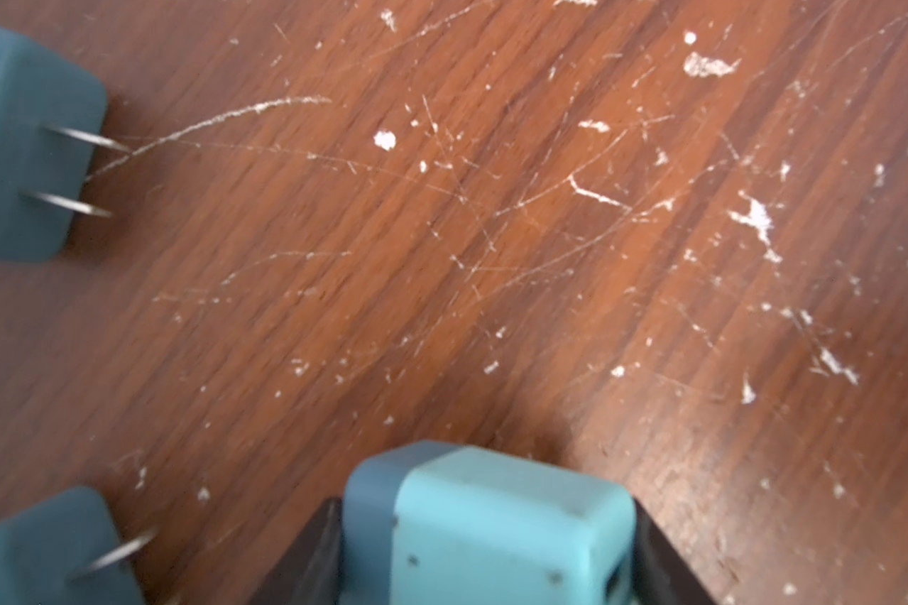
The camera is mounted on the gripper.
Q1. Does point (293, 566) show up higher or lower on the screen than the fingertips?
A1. lower

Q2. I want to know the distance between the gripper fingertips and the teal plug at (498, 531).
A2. roughly 3.3 centimetres

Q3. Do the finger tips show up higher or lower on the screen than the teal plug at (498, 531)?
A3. higher

